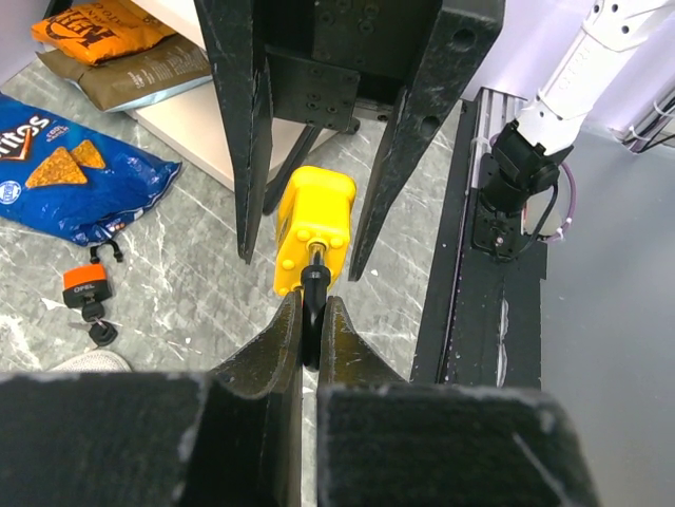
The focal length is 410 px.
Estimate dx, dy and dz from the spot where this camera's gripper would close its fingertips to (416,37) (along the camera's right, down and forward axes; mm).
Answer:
(35, -97, 0)

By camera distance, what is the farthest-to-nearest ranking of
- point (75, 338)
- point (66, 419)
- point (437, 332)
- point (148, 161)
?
point (148, 161), point (437, 332), point (75, 338), point (66, 419)

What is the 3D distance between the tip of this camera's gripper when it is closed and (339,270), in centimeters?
1.8

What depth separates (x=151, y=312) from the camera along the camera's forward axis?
1.563 feet

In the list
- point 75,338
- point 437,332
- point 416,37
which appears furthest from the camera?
point 437,332

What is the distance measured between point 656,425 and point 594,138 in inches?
20.18

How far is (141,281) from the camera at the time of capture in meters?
0.494

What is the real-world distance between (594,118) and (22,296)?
37.81 inches

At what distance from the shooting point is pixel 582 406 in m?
0.485

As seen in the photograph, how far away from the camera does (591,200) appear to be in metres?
0.674

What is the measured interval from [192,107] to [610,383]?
68.6 centimetres

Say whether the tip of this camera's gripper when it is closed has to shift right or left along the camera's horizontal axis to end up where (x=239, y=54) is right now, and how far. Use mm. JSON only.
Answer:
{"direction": "left", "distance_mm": 28}

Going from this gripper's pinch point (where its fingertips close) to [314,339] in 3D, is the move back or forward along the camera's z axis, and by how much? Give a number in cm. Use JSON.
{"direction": "back", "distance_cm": 4.8}

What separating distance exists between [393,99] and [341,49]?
0.037 metres

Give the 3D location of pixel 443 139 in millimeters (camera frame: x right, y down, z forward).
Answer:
(184, -199, 707)

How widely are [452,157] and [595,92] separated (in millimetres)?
266

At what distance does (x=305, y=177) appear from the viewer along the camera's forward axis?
163 millimetres

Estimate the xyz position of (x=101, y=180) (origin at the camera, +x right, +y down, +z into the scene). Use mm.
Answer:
(-299, -97, 523)

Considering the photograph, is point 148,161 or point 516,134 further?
point 148,161

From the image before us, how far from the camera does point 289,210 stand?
0.166 m

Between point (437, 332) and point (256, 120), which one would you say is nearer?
point (256, 120)

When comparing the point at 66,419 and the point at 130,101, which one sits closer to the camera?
the point at 66,419

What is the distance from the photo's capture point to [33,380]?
0.116 ft

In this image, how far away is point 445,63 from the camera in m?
0.137

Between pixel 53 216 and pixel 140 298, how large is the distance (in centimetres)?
14.3

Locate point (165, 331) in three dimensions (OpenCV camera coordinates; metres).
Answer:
(-0.194, 0.085, 0.467)

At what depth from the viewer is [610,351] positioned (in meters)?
0.529
